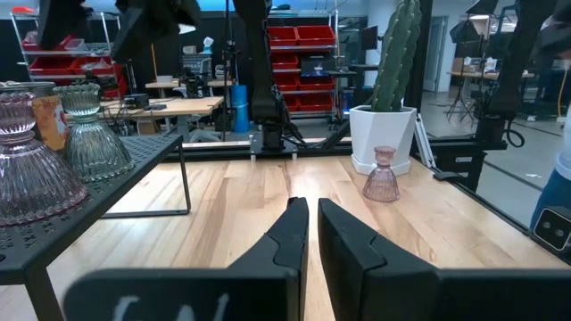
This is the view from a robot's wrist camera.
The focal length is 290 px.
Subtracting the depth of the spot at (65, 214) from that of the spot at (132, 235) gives 213 mm.
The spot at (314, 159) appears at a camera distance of 749 mm.
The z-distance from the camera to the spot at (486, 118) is 789 mm.
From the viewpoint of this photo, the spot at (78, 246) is 414 mm away.
